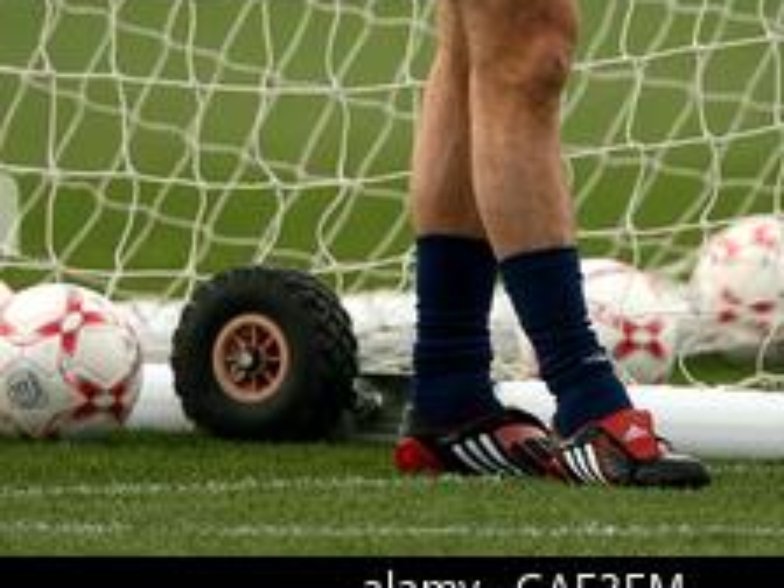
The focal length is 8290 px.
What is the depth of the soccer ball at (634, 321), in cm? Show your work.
Endpoints: (630, 264), (630, 383)
Physical size ≈ 17.6 cm
Size in the image = 383 - 264 = 119 px
Distance from the camera = focal length · physical size / size in the image = 8290 · 17.6 / 119 = 1226.1 cm
